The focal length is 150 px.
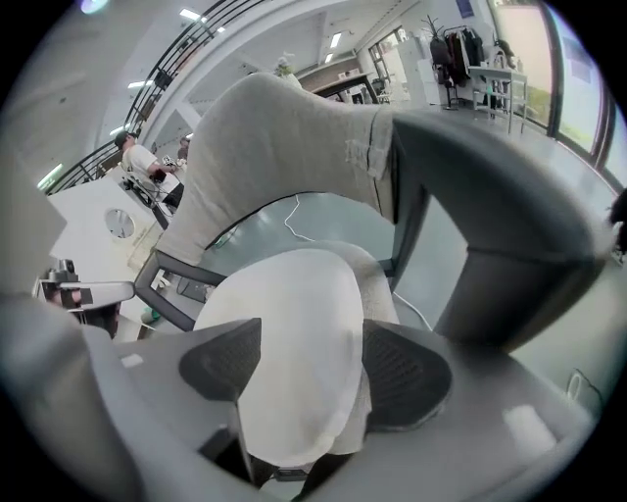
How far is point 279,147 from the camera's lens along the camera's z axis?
0.234 meters

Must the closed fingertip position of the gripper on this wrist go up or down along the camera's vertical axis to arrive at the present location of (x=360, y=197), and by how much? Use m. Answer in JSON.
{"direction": "up", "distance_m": 0.119}

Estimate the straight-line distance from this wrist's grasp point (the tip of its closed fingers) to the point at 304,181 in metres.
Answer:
0.238

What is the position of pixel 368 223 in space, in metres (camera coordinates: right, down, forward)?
(0.340, -0.148, 0.838)

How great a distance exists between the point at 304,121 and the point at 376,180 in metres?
0.140

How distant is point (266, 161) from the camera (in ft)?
0.872

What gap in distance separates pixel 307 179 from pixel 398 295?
0.570 m

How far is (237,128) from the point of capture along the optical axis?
9.05 inches

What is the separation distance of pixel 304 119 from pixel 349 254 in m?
0.220

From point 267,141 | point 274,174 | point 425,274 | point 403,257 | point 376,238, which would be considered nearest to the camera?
point 403,257

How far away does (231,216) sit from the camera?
34.9 cm

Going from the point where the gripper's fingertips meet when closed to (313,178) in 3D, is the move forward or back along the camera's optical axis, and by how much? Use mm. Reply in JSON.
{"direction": "forward", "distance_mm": 138}

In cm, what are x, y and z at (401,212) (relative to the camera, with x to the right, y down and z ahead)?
(8.4, -3.3, 12.4)

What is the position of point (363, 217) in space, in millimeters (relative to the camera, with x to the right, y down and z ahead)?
(327, -192, 881)

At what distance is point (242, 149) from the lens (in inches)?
10.17

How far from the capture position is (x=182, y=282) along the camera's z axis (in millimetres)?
923

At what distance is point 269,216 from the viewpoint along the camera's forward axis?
1409mm

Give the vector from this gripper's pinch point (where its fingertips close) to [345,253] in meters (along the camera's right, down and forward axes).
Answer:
(0.067, -0.044, 0.152)

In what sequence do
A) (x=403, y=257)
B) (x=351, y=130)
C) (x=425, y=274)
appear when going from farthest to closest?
(x=425, y=274) → (x=403, y=257) → (x=351, y=130)

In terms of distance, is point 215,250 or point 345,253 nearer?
point 345,253

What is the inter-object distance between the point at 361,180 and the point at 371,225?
738mm

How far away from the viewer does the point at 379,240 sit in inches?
29.15

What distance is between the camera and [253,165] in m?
0.277

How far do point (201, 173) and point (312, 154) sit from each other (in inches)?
10.88

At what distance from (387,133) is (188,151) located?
419mm

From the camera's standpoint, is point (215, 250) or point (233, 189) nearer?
point (233, 189)
